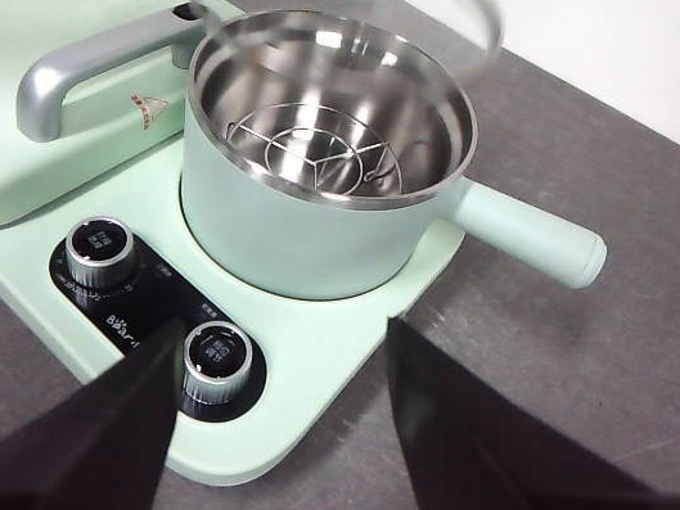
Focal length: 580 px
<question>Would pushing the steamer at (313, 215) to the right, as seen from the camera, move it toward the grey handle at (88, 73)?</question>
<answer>no</answer>
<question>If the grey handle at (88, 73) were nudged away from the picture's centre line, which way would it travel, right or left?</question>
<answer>left</answer>
